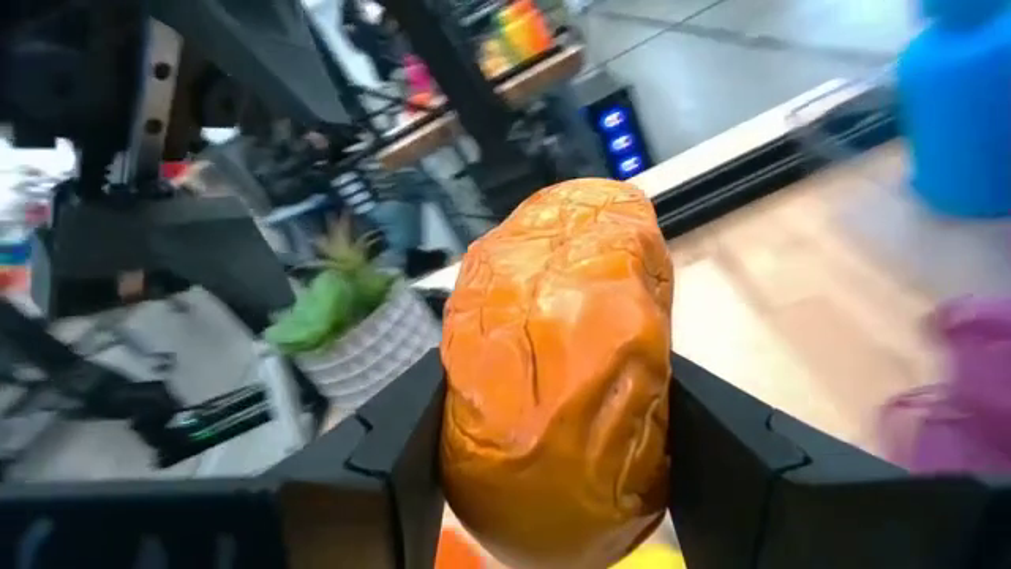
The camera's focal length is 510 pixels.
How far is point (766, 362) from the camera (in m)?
0.381
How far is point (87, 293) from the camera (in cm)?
19.2
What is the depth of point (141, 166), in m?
0.172
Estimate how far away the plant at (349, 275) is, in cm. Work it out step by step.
Physical size ~ 13.9 cm
Edges: (304, 351), (374, 234)
Size in the image = sqrt((374 - 304)**2 + (351 - 234)**2) = 136 px
Distance = focal length * physical size / size in the image = 510 * 13.9 / 136 = 52.1 cm
